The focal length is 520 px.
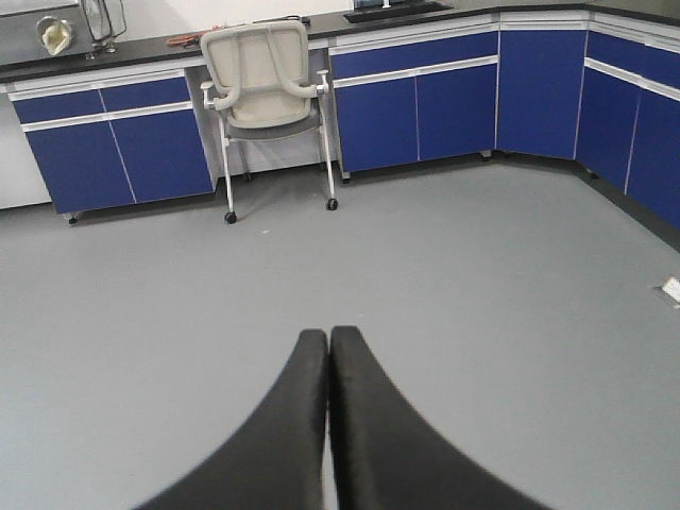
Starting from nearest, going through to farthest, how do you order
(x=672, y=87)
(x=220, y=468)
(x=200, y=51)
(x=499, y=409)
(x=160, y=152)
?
1. (x=220, y=468)
2. (x=499, y=409)
3. (x=672, y=87)
4. (x=200, y=51)
5. (x=160, y=152)

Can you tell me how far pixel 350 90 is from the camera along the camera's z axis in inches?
96.56

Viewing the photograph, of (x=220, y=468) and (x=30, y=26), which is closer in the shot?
(x=220, y=468)

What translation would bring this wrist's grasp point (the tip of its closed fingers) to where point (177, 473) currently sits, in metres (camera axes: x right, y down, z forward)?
(-0.358, 0.545, 1.137)

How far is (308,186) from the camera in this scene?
273.5cm

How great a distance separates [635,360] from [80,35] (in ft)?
8.165

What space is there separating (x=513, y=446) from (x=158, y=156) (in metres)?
1.986

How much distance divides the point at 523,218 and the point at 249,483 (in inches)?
87.54

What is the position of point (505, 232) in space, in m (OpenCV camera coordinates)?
(0.693, -0.001, 2.056)

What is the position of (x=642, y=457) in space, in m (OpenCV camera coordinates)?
(0.684, 0.491, 1.146)

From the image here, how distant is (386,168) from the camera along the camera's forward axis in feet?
9.207

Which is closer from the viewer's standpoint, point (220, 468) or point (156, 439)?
point (220, 468)

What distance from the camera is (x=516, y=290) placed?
67.53 inches

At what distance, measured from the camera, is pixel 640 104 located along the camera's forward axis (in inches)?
75.07

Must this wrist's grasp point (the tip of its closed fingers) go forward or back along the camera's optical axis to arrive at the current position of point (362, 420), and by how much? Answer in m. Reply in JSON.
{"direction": "back", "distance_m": 0.042}

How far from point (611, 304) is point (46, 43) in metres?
2.457

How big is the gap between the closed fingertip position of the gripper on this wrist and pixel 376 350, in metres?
1.466

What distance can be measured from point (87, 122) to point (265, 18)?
112.5 cm

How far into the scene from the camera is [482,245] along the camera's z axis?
6.511 ft

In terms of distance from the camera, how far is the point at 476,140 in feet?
8.634

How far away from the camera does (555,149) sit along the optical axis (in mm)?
2475

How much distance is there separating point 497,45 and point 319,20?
2.916 feet

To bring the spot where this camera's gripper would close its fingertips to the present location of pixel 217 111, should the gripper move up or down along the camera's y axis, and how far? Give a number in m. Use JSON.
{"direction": "up", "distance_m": 0.557}

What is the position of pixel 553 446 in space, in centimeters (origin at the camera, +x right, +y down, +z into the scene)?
(50.9, 48.6, 119.4)

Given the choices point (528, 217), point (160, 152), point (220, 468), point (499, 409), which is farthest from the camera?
point (160, 152)

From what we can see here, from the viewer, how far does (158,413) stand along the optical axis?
143.5 centimetres

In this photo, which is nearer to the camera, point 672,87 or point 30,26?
point 672,87
